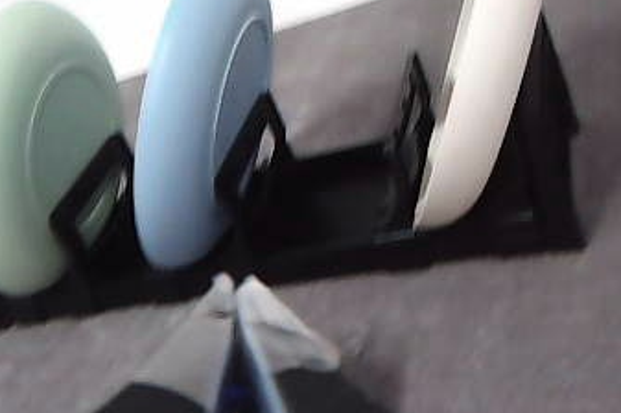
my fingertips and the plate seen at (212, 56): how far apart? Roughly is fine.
About 29 cm.
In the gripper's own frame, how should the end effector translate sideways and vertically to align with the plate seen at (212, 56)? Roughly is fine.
Left 1 cm and down 4 cm.
